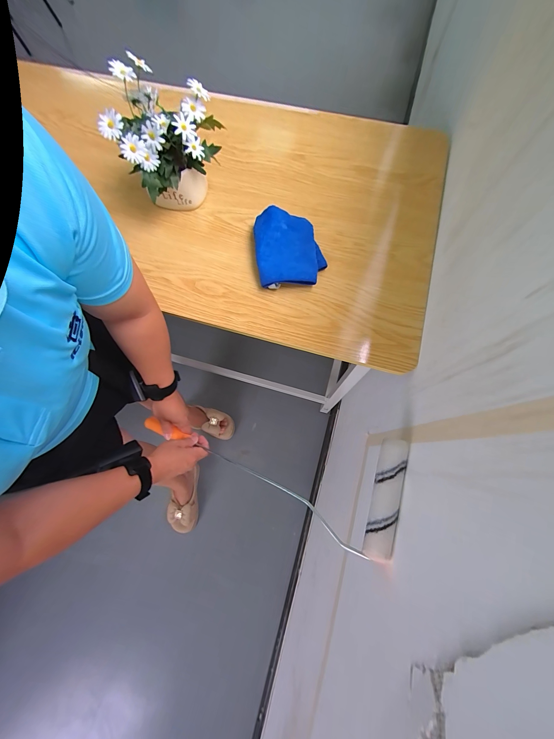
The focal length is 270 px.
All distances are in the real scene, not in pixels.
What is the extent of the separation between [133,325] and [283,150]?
0.518 m

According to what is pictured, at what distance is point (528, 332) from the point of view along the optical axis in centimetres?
22.4

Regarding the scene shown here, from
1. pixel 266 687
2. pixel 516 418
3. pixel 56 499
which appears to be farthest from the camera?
pixel 266 687

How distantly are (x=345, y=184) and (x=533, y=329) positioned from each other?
1.603 feet

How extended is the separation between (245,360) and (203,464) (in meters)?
0.483

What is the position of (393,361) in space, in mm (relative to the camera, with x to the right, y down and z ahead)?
(190, -13, 437)

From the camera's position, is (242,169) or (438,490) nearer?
(438,490)

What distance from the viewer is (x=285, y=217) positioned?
1.604 feet

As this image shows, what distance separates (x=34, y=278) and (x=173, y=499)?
3.200 ft

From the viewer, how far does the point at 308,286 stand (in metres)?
0.485

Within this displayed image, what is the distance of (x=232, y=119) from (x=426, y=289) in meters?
0.594

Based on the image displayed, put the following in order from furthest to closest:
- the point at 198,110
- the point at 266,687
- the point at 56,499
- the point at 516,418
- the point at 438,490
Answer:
the point at 266,687
the point at 198,110
the point at 56,499
the point at 438,490
the point at 516,418

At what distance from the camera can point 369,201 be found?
0.545 meters

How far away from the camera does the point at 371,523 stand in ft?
1.163

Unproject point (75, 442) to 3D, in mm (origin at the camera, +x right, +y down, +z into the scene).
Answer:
(-441, 159, 589)

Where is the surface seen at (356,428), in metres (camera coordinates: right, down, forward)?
(0.293, 0.216, 0.992)

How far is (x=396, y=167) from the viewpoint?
0.563 metres

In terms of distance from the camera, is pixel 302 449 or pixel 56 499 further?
pixel 302 449

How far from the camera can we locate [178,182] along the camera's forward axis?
0.476 metres

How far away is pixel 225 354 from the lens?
1197 millimetres

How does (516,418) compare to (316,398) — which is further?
(316,398)

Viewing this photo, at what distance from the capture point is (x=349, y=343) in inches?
17.70

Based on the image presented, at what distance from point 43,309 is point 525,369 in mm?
385
